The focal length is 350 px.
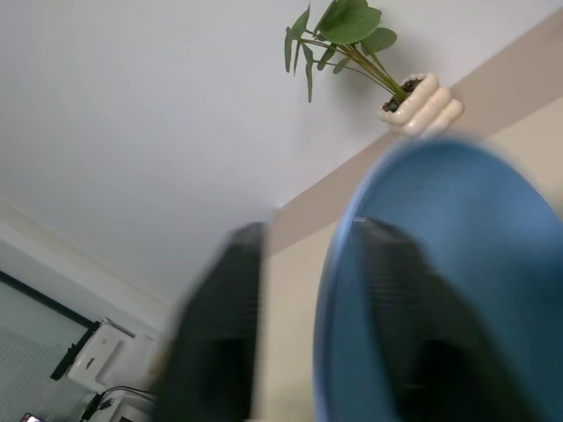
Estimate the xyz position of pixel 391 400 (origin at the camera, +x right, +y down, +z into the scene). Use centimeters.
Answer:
(2.2, 3.7, 6.7)

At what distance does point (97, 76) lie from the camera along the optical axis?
80.1 centimetres

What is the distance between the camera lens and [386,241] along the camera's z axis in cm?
8.2

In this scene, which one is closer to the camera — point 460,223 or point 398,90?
point 460,223

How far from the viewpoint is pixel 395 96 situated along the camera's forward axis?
54.2cm

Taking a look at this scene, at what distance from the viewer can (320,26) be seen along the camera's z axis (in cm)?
48.7

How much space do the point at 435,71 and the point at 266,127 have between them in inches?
13.66

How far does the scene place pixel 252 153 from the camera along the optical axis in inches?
32.21

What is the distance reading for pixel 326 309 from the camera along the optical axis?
86 millimetres

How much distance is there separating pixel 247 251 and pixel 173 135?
0.834 m

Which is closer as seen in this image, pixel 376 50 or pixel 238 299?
pixel 238 299

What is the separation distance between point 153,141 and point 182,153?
82 millimetres

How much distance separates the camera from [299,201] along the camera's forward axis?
2.785 ft

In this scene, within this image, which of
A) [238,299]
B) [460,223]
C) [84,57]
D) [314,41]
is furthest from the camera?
[84,57]

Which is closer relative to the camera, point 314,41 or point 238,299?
point 238,299

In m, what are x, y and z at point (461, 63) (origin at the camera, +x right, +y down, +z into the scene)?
(0.301, -0.242, 0.562)

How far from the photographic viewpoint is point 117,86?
80.2 cm

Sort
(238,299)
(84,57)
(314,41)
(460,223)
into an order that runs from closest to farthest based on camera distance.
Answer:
(238,299) < (460,223) < (314,41) < (84,57)

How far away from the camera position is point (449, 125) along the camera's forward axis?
0.515 metres

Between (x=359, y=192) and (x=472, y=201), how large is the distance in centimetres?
7.6

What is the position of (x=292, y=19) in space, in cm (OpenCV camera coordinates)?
(2.6, -32.7, 58.7)

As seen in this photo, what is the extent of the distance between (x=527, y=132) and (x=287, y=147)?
0.479 meters

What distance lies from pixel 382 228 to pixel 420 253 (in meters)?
0.014
